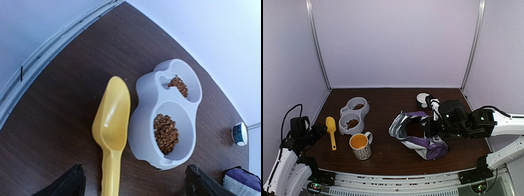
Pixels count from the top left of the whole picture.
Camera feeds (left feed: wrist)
**how far do I still have to push forward to be even with the grey double bowl at (140, 123)
(Unit: centimeters)**
14.7 centimeters from the fingertips.

**is the yellow scoop at (112, 118) left of the jaws
Reply YES or NO.**
YES.

**sideways offset the grey double bowl at (140, 123) vs gripper
(Unit: centimeters)**
Approximately 1.0 centimeters right.

**How far ahead of the fingertips, in the direction they point, is the yellow scoop at (112, 118) (centimeters)?**
I'd say 11.8 centimeters.

